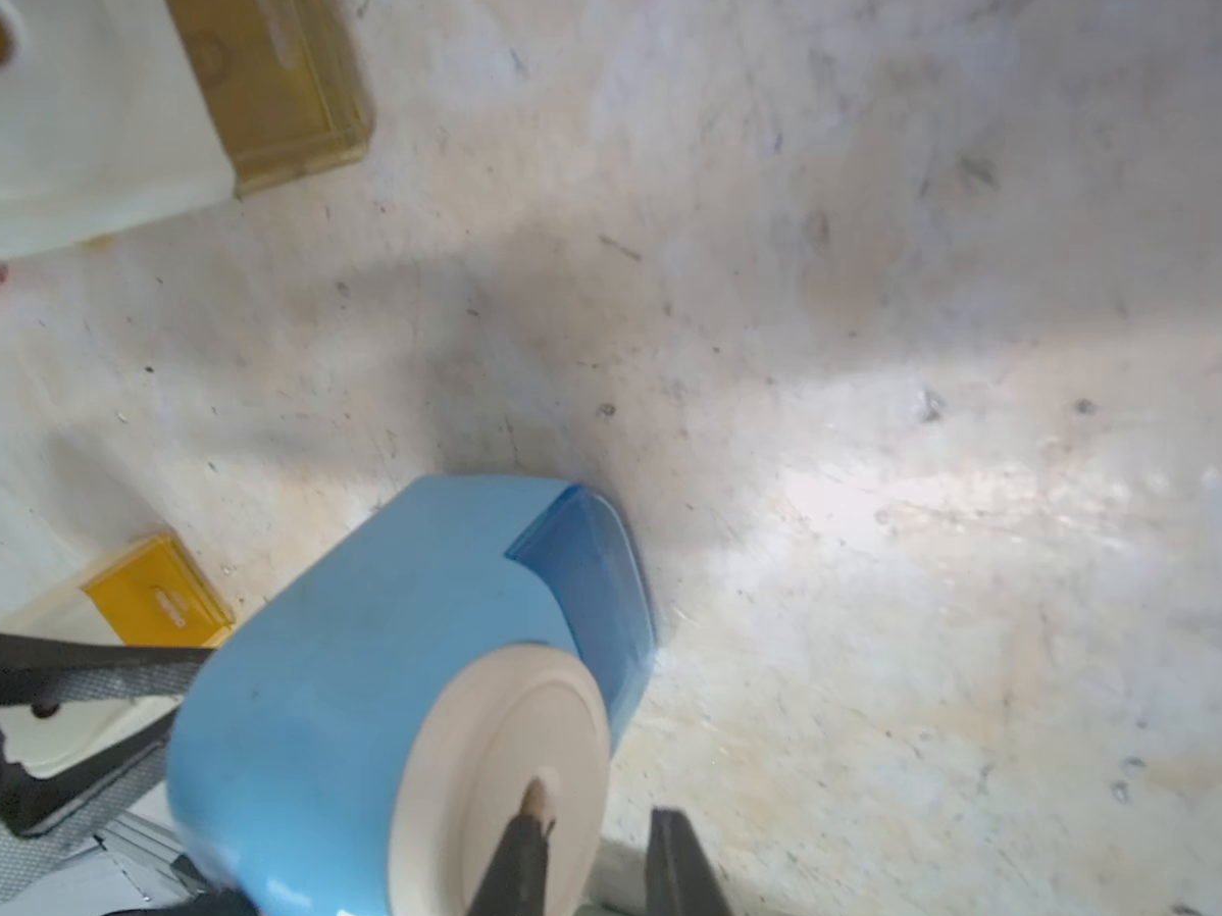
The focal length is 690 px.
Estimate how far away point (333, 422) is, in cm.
19.6
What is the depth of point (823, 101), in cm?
10.0
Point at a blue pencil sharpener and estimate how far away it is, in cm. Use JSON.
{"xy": [439, 671], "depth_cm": 11.4}
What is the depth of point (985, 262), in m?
0.099
